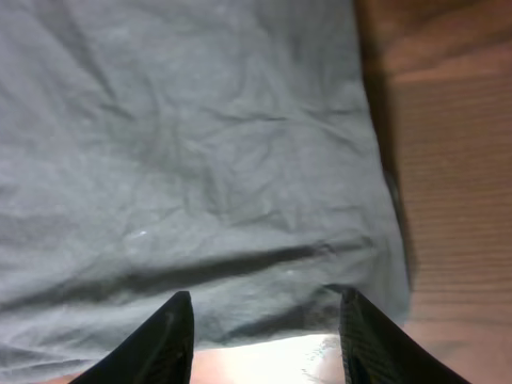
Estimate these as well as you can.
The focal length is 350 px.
Query: How far laterally do the gripper fingers have to travel to be aligned with the grey cloth seen at <155, 166>, in mm? Count left as positive.
Result: 79
Query: How far ahead of the fingertips is the grey cloth seen at <155, 166>, measured along the gripper's pointing direction, in mm?
Result: 159
